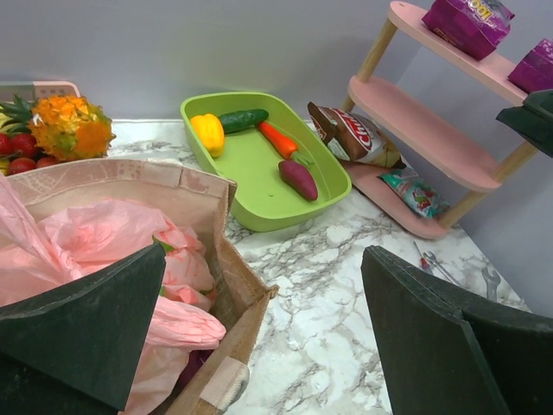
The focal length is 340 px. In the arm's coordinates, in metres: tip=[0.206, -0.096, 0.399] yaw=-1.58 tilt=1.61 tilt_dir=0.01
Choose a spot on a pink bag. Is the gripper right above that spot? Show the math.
Pink bag: at (78, 241)
Spot straight below the gripper: (215, 347)
Offset right in the picture ≈ -0.112 m
Offset up in the picture ≈ 0.064 m
Picture right, in the arm's axes = (cos(yaw), sin(yaw)) = (cos(-1.58), sin(-1.58)) = (-0.009, -1.000)
Picture up, in the arm's axes = (-sin(yaw), cos(yaw)) = (1.000, -0.009)
Move = offset right * picture right + offset up * picture up = -0.112 * (-0.009, -1.000) + 0.064 * (1.000, -0.009) = (0.065, 0.111) m
New position = tip + move = (0.206, -0.096) + (0.065, 0.111) = (0.271, 0.015) m
Distance to move = sqrt(0.065^2 + 0.111^2) = 0.129 m
Lined up (within 0.02 m)? 0.129 >= 0.02, so no
